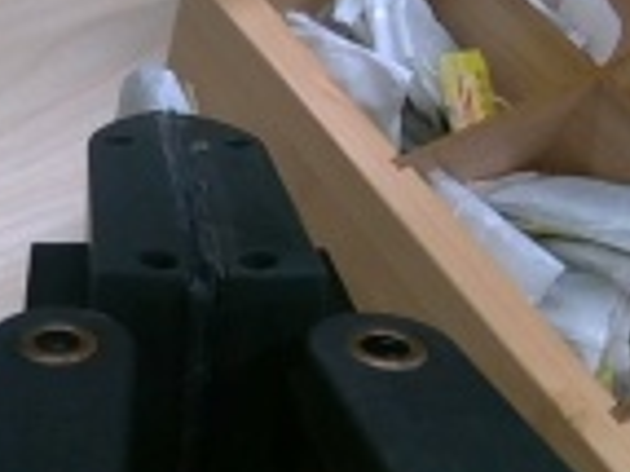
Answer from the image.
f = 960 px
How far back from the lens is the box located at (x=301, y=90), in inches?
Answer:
9.5
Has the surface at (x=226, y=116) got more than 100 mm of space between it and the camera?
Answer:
yes
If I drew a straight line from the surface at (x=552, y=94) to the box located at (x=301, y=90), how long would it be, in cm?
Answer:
6.6
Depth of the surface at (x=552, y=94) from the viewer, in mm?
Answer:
262
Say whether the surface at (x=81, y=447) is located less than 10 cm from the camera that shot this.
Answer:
yes
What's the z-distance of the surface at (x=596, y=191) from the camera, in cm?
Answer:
25.9
